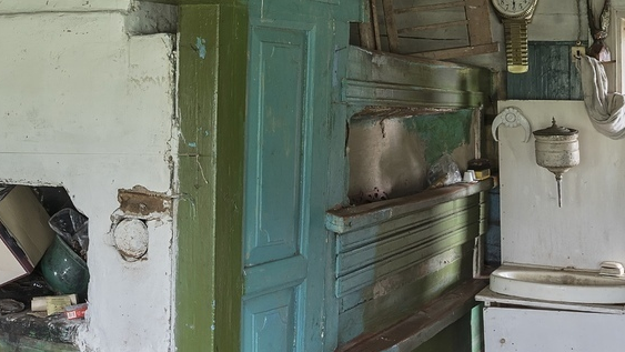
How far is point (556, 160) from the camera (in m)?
4.74
